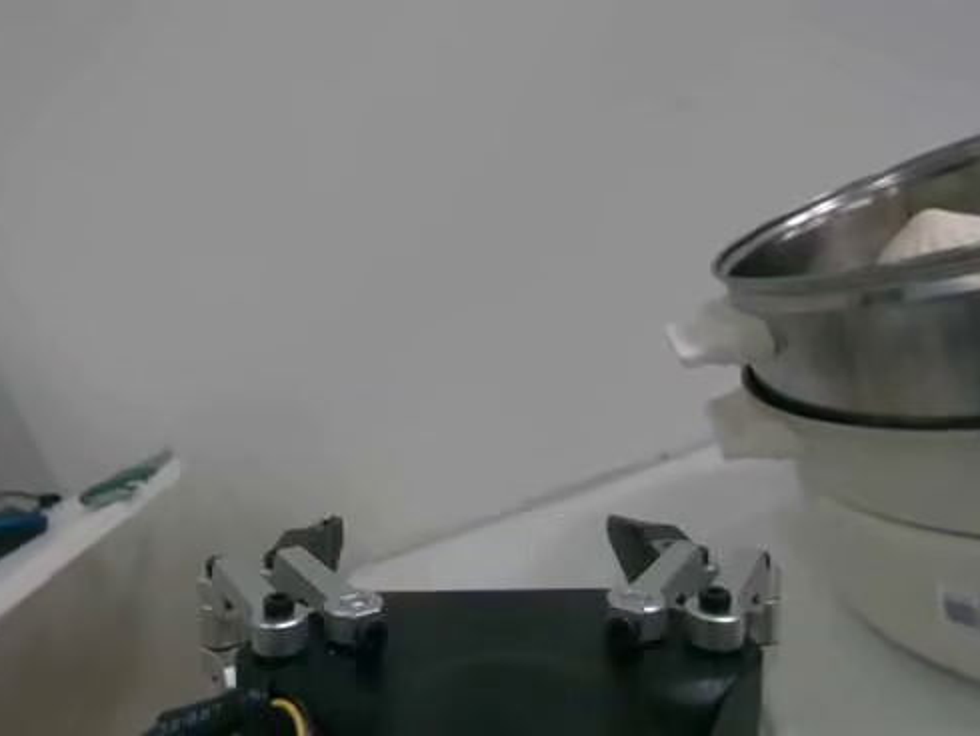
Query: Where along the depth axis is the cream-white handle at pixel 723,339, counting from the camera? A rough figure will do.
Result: 35 cm
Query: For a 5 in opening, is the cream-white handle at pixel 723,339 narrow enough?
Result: Yes
